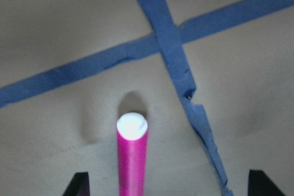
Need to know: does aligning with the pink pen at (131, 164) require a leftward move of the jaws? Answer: yes
